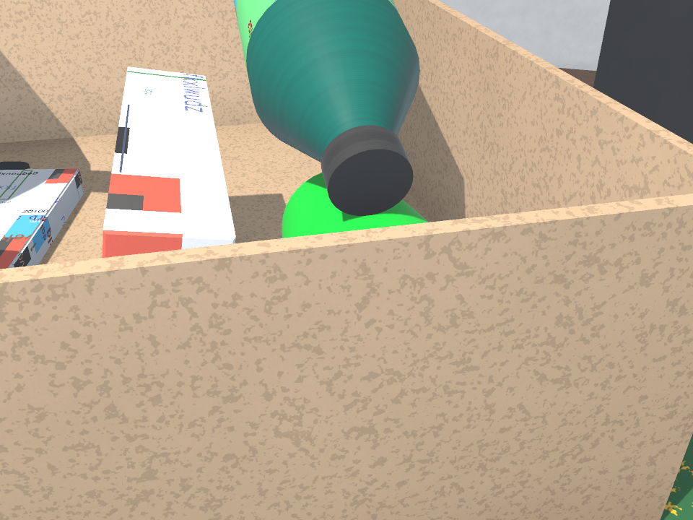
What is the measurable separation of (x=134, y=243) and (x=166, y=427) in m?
0.061

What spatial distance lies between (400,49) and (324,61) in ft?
0.105

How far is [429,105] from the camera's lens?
372 mm

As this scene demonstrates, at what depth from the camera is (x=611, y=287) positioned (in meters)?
0.162

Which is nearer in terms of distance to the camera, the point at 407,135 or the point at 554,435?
the point at 554,435

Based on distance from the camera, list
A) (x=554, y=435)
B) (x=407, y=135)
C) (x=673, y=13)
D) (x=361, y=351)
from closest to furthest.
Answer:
(x=361, y=351) → (x=554, y=435) → (x=407, y=135) → (x=673, y=13)

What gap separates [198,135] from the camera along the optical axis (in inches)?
10.42

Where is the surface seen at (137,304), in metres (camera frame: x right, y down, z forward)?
(-0.041, 0.009, 0.134)

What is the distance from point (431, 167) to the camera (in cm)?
38.2

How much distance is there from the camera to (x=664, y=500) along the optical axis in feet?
0.704

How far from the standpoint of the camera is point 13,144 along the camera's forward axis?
49.1cm

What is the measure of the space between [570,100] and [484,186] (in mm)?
83

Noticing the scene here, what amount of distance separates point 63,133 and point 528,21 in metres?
3.058

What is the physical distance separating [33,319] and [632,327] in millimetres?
138

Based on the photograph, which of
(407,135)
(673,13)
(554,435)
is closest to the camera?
(554,435)

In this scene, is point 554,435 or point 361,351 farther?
point 554,435

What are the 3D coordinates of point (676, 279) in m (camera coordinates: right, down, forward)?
(0.080, 0.005, 0.165)

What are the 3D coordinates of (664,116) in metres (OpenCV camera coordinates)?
(0.300, -0.135, 0.640)

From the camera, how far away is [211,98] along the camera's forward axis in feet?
1.683

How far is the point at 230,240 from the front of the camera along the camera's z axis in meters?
0.198

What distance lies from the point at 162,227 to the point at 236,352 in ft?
0.212

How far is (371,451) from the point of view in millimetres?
172
